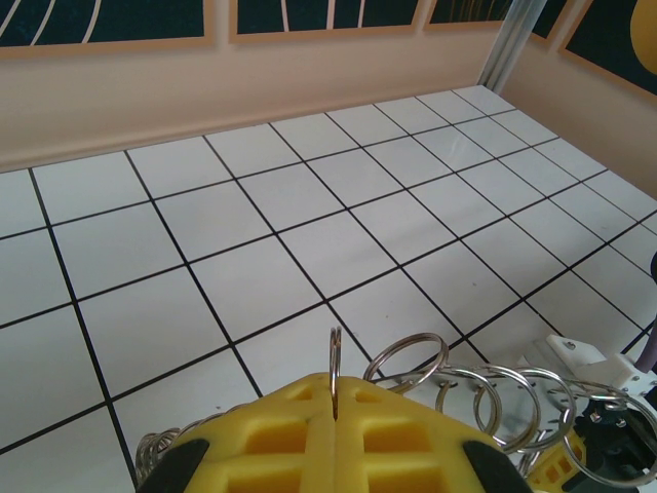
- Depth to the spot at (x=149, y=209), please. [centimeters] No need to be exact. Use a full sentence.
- The image puts the spot at (x=149, y=209) at a depth of 44 centimetres.
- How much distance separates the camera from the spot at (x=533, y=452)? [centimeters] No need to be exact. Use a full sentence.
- Seen from the camera, the spot at (x=533, y=452) lies at a depth of 29 centimetres.
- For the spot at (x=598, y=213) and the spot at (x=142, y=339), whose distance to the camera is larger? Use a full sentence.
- Of the spot at (x=598, y=213) and the spot at (x=142, y=339), the one sitting further away is the spot at (x=598, y=213).
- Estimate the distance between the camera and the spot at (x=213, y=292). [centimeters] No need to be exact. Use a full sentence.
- The camera sees the spot at (x=213, y=292) at a depth of 38 centimetres.
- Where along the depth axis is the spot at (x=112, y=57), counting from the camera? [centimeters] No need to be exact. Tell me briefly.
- The depth of the spot at (x=112, y=57) is 45 centimetres.
